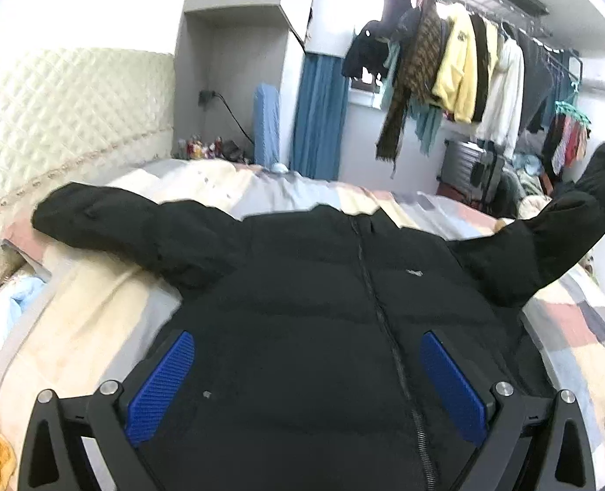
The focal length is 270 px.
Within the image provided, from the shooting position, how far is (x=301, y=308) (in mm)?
348

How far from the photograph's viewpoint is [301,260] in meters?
0.456

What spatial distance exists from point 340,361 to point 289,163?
202.7 centimetres

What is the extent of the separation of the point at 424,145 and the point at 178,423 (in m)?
1.904

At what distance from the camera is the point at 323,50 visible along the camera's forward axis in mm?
1636

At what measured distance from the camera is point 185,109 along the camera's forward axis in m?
1.093

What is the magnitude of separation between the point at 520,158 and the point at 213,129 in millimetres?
2255

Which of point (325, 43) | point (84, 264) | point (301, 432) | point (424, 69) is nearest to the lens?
point (301, 432)

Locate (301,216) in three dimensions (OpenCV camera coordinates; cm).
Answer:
(-0.2, -5.9, 55.4)

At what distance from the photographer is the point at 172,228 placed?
1.260ft

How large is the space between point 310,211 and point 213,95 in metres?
1.118

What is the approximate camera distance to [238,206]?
2.196ft

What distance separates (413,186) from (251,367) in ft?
7.801

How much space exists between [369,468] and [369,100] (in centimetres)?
229.0

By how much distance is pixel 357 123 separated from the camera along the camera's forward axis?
2039 millimetres

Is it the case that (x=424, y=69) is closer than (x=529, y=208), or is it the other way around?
(x=424, y=69)

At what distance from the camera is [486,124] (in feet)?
4.007

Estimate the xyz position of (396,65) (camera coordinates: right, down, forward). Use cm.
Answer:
(56.2, -109.6, 128.1)

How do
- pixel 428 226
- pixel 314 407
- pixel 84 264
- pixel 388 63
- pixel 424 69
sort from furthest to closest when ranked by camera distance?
1. pixel 388 63
2. pixel 424 69
3. pixel 428 226
4. pixel 84 264
5. pixel 314 407

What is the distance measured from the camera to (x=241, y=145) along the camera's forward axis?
1374mm

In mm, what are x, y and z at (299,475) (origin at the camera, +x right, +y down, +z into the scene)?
(-4, 182, 154)

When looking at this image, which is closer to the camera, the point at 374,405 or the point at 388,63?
the point at 374,405

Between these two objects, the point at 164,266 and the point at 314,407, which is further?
the point at 164,266
